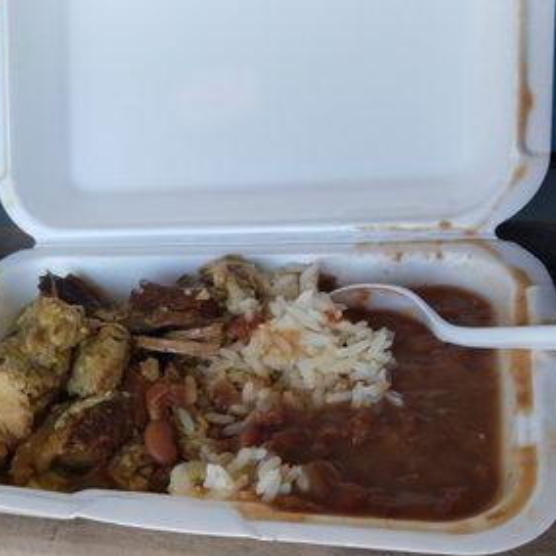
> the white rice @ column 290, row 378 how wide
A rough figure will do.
approximately 6 cm
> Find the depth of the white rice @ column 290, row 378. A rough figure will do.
approximately 47 cm
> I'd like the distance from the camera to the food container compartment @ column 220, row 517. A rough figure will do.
approximately 41 cm
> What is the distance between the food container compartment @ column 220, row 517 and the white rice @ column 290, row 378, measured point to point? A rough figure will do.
approximately 8 cm
